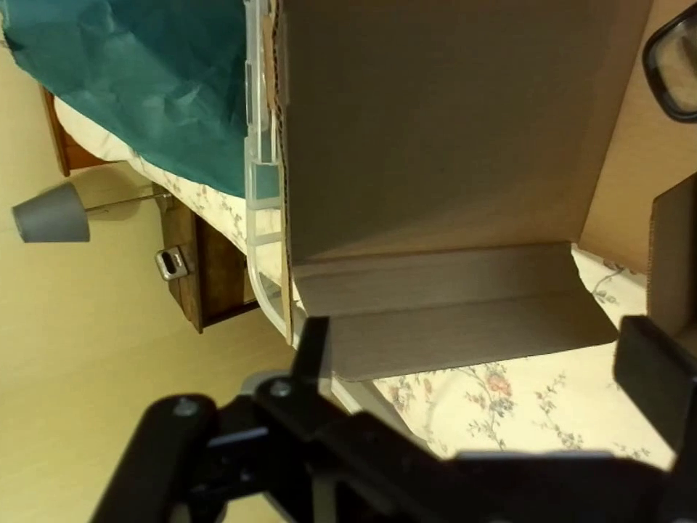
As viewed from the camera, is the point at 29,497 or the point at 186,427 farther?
the point at 29,497

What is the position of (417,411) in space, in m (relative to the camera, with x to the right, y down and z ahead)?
(0.089, 0.193, 0.681)

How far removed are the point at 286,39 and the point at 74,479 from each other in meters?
2.206

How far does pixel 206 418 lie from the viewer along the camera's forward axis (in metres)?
0.104

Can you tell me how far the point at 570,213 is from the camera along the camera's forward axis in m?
0.399

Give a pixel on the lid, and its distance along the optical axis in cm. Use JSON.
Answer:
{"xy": [445, 130], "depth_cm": 33.0}

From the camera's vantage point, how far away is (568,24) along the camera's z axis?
12.13 inches

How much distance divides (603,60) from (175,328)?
2472 millimetres

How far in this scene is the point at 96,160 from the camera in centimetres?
189.3

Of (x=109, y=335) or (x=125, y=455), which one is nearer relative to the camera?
(x=125, y=455)

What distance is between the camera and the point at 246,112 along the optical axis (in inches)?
13.77

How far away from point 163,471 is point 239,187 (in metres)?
0.362

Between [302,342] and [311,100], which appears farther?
[311,100]

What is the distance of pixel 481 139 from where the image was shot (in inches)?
13.42

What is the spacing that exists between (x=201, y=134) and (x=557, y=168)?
0.838ft

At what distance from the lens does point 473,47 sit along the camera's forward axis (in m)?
0.303

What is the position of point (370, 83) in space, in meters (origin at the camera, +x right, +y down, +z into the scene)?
(0.013, -0.100, 0.300)

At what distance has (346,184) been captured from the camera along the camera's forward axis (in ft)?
1.103
